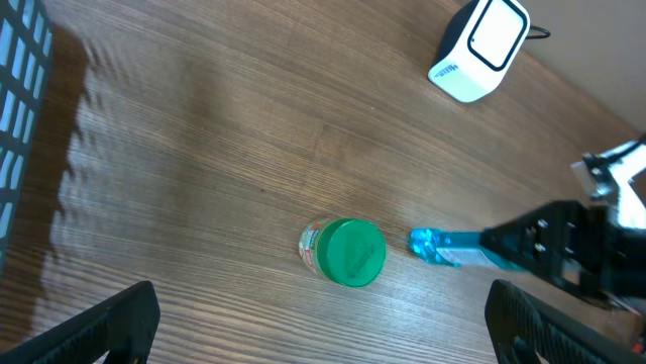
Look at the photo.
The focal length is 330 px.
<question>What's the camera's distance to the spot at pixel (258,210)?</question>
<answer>36.7 cm</answer>
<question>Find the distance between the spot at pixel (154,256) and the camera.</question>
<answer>32.3 cm</answer>
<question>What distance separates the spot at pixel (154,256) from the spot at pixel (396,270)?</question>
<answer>28.6 cm</answer>
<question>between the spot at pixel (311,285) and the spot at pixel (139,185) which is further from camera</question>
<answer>the spot at pixel (311,285)</answer>
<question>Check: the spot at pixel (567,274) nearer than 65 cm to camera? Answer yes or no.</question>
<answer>yes</answer>
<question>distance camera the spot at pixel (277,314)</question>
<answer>36.4 cm</answer>
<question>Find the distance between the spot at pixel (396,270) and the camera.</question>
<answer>42.9 cm</answer>
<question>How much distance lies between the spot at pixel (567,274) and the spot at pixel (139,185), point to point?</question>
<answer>39.3 cm</answer>
